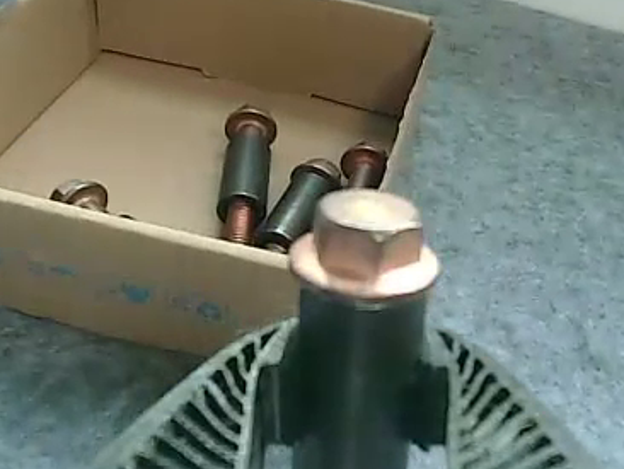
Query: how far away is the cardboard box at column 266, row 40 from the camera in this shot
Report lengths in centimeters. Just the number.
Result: 33.7
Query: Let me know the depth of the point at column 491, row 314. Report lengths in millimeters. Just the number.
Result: 267
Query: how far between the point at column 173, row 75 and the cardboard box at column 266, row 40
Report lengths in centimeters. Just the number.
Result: 4.9
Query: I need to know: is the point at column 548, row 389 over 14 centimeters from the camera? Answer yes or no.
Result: Yes.
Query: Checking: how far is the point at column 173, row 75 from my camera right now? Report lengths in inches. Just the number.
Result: 14.1
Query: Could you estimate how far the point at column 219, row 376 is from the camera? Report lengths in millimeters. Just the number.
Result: 110
